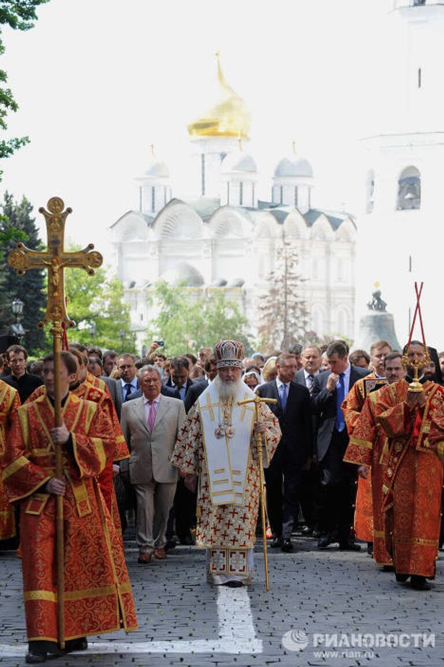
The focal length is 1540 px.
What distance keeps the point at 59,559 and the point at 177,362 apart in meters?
6.32

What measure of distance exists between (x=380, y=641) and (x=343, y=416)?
16.4 feet

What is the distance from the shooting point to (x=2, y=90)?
20.5m

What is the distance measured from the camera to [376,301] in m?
47.8

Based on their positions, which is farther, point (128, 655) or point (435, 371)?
point (435, 371)

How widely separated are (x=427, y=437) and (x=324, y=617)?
189cm

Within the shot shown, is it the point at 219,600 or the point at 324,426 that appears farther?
the point at 324,426

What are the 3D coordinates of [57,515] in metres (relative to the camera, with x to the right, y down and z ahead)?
(-0.88, 0.98, 8.26)

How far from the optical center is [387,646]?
8539mm

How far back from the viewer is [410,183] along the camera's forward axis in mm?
63469

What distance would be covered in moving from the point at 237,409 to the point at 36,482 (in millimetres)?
3171

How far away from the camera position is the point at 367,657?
8242 millimetres

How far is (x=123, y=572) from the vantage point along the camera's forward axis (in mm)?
8492

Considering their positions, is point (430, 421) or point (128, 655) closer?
point (128, 655)

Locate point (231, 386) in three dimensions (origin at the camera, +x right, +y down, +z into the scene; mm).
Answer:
(69, 387, 11219)

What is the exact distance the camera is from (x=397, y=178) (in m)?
62.8

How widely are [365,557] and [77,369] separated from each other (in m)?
4.89

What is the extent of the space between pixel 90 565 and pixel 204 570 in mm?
3561

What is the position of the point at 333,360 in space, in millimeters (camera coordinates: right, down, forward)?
(967, 231, 13391)

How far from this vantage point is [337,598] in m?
10.2

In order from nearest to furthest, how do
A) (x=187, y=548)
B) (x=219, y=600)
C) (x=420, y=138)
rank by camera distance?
(x=219, y=600) → (x=187, y=548) → (x=420, y=138)

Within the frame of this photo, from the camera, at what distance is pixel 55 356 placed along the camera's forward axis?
27.0 feet

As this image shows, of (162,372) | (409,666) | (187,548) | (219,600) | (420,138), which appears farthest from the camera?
(420,138)
